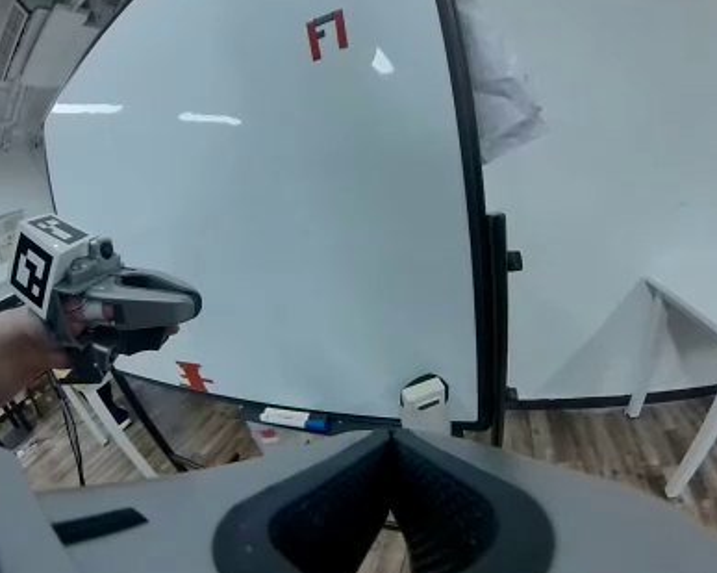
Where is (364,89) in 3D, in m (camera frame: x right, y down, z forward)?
(0.002, -0.228, 0.289)

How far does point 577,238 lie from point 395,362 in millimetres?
1085

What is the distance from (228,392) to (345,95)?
61.3cm

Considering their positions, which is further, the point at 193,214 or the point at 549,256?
the point at 549,256

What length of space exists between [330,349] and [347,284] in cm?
11.7

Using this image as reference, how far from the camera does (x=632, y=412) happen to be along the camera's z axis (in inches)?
39.54

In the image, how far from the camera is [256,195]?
384mm

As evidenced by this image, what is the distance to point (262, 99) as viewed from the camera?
0.332m

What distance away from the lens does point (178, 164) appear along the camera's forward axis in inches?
16.49

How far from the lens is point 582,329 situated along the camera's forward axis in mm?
1075

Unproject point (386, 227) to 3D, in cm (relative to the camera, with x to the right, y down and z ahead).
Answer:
(3.3, -7.3, 33.6)

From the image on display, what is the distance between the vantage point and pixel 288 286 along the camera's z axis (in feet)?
1.371

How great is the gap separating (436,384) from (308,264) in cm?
24.0

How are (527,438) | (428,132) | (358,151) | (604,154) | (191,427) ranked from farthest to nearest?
(191,427) → (527,438) → (604,154) → (358,151) → (428,132)

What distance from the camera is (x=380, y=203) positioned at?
12.94 inches

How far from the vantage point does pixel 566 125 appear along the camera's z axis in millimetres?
850

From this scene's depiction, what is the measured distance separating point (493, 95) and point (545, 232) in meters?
0.980

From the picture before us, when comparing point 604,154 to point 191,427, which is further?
point 191,427

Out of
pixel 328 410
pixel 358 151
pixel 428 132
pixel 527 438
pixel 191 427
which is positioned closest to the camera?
pixel 428 132

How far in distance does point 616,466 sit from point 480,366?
1.288m

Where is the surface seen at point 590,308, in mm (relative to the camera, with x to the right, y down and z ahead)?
(1060, 96, 1036)

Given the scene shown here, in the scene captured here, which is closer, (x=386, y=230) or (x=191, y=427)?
(x=386, y=230)

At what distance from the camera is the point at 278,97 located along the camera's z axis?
32.4 cm
